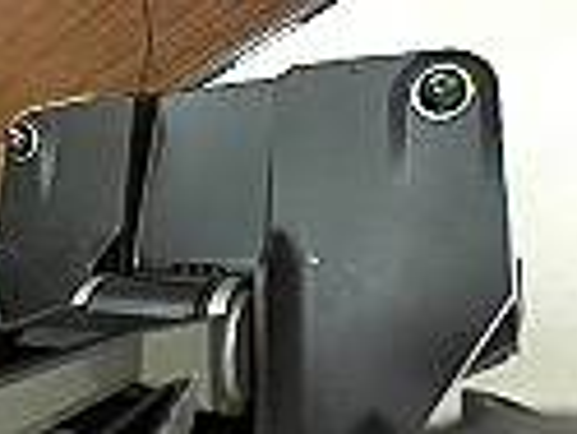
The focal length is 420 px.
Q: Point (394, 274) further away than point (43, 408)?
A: Yes
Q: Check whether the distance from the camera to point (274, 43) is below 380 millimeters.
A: No
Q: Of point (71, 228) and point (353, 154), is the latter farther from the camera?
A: No
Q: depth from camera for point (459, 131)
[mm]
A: 399 millimeters
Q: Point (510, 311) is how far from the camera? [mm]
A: 369 millimeters
